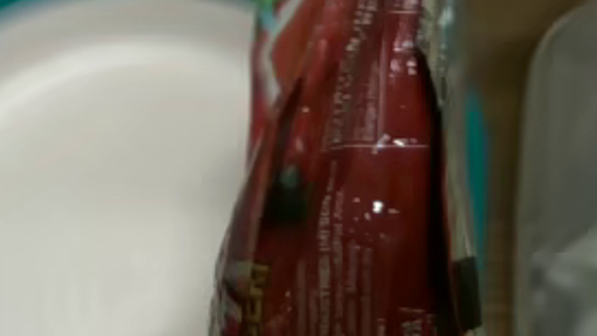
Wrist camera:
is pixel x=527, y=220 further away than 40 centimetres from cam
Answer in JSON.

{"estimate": false}

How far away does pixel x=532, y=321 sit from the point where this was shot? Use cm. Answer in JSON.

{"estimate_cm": 21.1}

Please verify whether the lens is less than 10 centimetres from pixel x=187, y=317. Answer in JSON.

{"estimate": false}

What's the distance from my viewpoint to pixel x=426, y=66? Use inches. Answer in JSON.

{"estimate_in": 4.1}

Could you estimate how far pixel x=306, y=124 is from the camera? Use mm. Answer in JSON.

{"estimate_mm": 101}

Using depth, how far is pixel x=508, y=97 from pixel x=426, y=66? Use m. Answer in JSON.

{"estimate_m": 0.152}

